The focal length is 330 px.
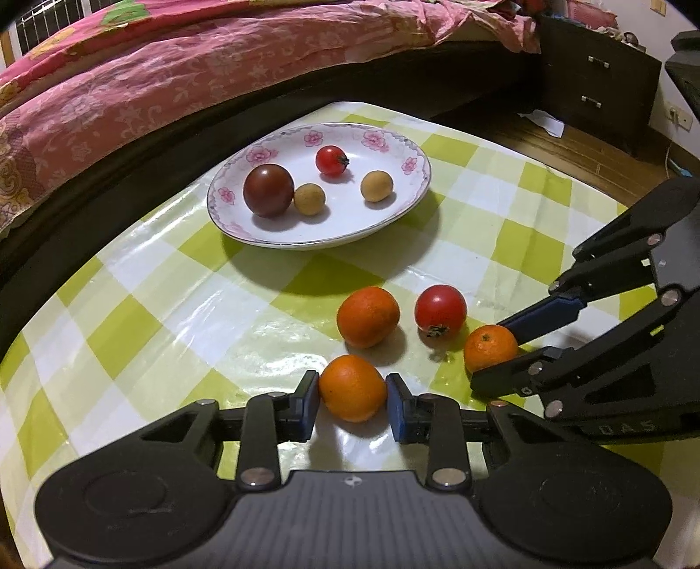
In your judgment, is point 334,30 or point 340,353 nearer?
point 340,353

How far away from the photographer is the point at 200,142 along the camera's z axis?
0.28 meters

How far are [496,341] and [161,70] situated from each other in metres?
0.37

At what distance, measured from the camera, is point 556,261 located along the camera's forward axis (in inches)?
8.33

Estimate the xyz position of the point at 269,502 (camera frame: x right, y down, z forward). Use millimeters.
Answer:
(-15, 35, 49)

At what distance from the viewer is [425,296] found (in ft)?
0.58

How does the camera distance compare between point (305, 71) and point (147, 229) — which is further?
point (305, 71)

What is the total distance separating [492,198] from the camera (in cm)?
25.8

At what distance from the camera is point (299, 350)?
18.4 cm

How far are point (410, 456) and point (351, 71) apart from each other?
0.47 m

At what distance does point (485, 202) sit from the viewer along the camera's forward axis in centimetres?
25.5

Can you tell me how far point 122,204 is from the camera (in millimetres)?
249

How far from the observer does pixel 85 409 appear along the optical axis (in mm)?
154

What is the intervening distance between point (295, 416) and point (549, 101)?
1.54 m

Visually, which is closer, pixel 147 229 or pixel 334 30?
pixel 147 229

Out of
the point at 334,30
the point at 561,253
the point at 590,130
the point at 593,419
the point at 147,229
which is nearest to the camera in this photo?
the point at 593,419

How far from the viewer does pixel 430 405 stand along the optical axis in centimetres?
10.7

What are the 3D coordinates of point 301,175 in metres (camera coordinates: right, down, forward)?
(-0.046, -0.118, 0.281)

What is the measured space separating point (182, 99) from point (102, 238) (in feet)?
0.53

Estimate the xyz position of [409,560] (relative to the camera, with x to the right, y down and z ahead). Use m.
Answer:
(0.009, 0.038, 0.037)

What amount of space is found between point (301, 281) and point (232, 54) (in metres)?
0.28

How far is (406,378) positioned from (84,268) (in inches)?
11.55

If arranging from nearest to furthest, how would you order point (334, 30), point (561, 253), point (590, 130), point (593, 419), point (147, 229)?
point (593, 419)
point (561, 253)
point (147, 229)
point (334, 30)
point (590, 130)
